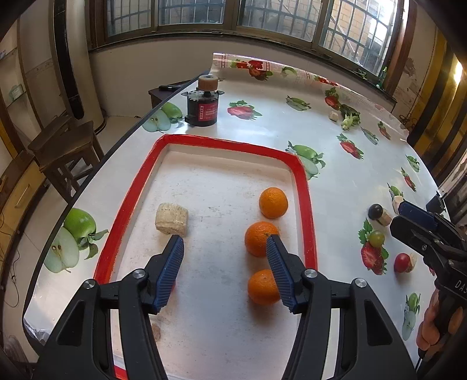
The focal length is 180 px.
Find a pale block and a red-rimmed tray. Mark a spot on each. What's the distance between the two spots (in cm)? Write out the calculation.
Pale block: at (171, 219), depth ≈ 16.4 cm
Red-rimmed tray: at (308, 205), depth ≈ 19.8 cm
Difference in the image plane ≈ 15.0 cm
Depth difference = 19.8 − 16.4 = 3.4 cm
Straight-line distance = √(difference in the image plane² + depth difference²) = √(15.0² + 3.4²) = 15.4 cm
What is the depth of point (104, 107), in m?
1.550
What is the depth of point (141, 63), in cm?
113.3
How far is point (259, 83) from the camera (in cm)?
48.0
